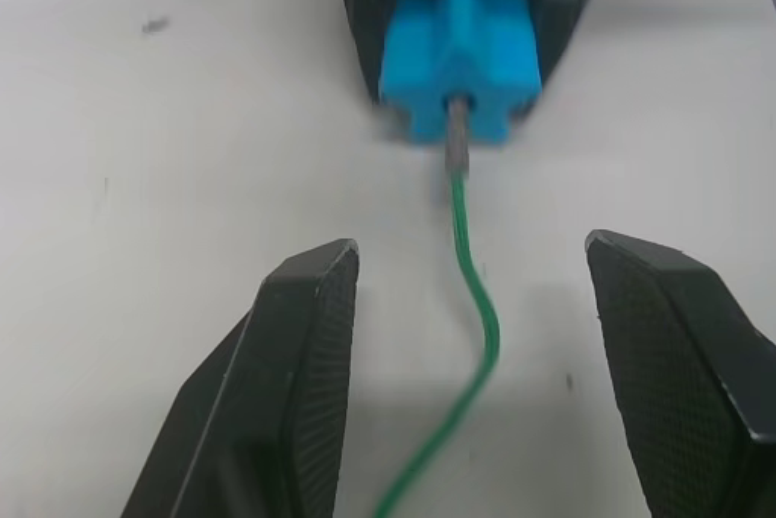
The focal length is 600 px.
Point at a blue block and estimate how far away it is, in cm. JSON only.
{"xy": [459, 35], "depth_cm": 11.7}
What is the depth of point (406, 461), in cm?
11.0
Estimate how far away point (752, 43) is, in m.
0.16
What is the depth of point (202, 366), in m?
0.07
